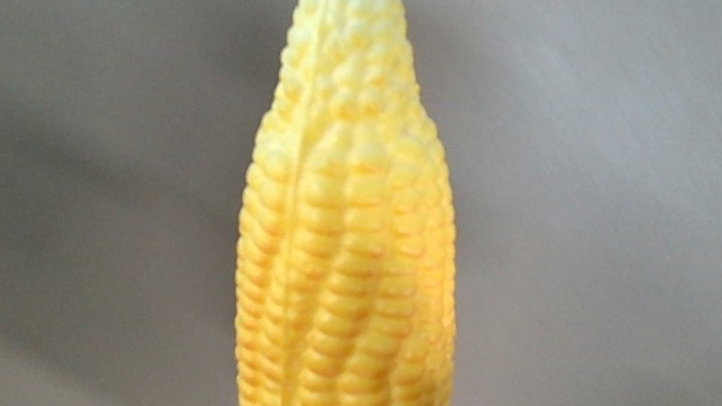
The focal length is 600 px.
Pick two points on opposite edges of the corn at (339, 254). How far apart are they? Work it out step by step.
Real span ≈ 4.0 cm
Opposite edges: (238, 254), (452, 254)
Span in the image = 452 - 238 = 214 px
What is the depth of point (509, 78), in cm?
25.4
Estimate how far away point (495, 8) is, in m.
0.25
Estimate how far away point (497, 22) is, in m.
0.25
